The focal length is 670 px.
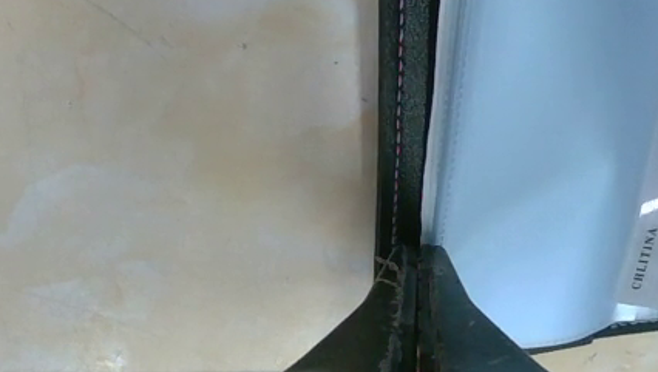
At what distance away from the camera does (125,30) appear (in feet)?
0.403

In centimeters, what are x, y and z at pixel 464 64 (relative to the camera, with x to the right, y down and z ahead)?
(2.7, -2.4, 13.0)

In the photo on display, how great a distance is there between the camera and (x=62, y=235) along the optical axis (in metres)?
0.139

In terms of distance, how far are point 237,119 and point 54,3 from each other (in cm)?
3.7

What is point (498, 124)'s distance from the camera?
0.450 ft

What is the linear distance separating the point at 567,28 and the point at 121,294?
0.354 ft

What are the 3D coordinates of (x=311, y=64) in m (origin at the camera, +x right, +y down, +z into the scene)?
(-0.003, -0.024, 0.130)

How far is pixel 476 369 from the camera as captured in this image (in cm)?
8.1

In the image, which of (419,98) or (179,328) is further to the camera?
(179,328)

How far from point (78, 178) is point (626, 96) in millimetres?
114

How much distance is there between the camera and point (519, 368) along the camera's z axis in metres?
0.081

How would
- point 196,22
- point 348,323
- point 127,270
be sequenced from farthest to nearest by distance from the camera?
point 127,270 → point 196,22 → point 348,323

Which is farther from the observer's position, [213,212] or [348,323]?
[213,212]

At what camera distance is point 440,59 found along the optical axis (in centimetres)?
13.0

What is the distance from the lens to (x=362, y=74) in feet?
0.433

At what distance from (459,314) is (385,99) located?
0.049 metres

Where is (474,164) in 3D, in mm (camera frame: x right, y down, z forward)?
(31, -5, 140)

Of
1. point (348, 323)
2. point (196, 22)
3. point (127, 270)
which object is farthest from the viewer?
point (127, 270)

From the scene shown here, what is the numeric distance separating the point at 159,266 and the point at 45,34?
0.051 m

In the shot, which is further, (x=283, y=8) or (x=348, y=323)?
(x=283, y=8)

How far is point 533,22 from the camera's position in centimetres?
12.8

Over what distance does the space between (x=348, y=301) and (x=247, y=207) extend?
3.4 centimetres

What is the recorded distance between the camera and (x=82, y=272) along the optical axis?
0.144 meters
